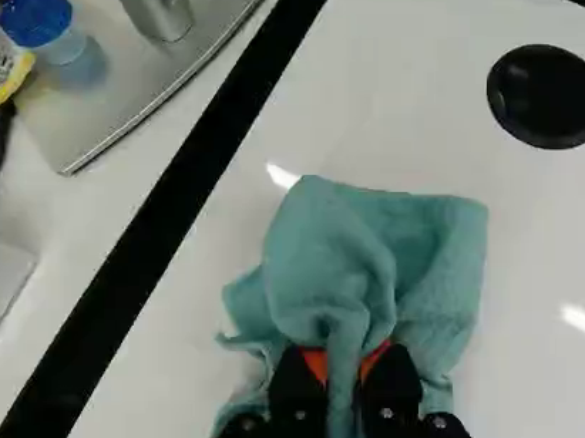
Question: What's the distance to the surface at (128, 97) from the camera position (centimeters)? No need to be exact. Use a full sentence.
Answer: The estimated depth of the surface at (128, 97) from the camera is 35 cm.

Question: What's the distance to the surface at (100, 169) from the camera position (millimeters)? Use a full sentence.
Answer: The distance from the camera to the surface at (100, 169) is 333 mm.

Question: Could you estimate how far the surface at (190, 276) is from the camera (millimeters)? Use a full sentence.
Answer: The surface at (190, 276) lies at roughly 229 mm from the camera.

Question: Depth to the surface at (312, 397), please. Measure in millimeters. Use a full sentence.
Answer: The distance between the lens and the surface at (312, 397) is 119 mm.

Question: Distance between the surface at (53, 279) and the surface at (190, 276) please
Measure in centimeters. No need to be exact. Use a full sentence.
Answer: A straight line from the surface at (53, 279) to the surface at (190, 276) would be 15 cm long.

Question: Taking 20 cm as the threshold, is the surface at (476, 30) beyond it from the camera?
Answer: Yes.

